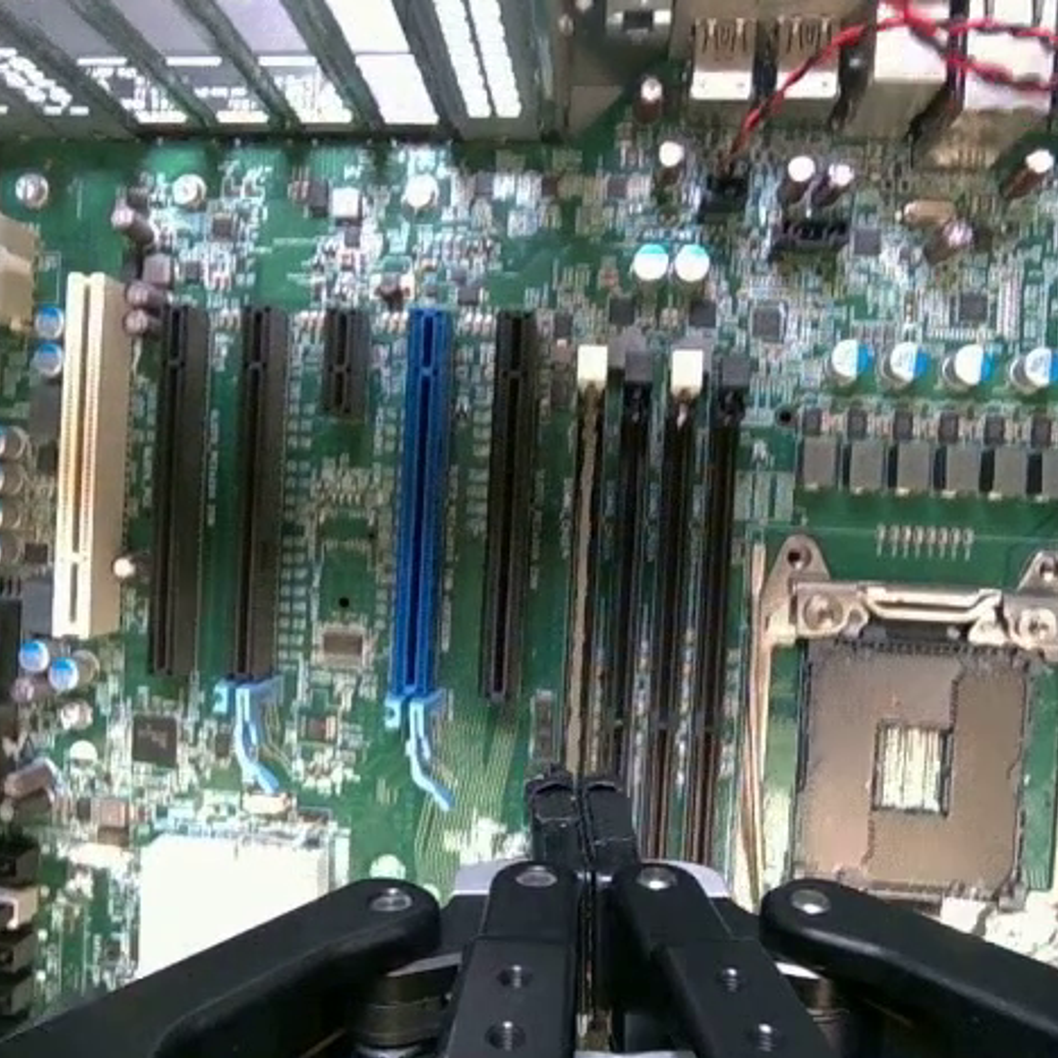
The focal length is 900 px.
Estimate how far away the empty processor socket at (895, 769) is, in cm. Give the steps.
True size ≈ 4.8 cm
Edges: (803, 764), (1020, 777)
Size in the image = √((1020 − 803)² + (777 − 764)²) = 217 px
Distance = focal length × true size ÷ size in the image = 900 × 4.8 ÷ 217 = 19.9 cm
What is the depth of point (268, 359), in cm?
21.1
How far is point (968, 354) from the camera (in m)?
0.195
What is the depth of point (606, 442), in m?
0.208
